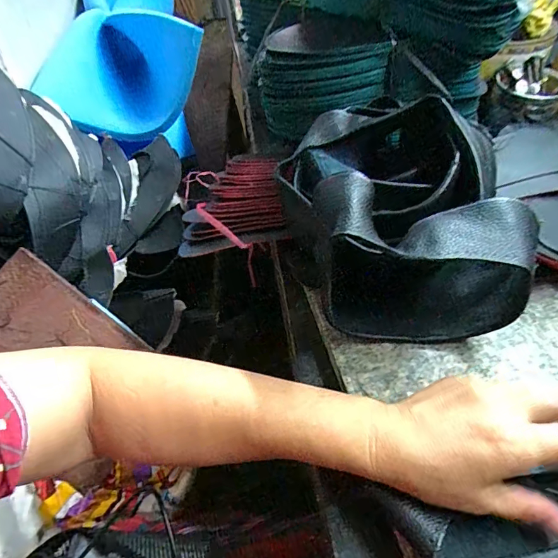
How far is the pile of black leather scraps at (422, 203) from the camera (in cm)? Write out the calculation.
Endpoints: (285, 214), (537, 216)
True size: about 22.2 cm
Size in the image = sqrt((537 - 285)^2 + (216 - 214)^2) = 252 px
Focal length: about 410 px
Distance from the camera = focal length * true size / size in the image = 410 * 22.2 / 252 = 36.1 cm
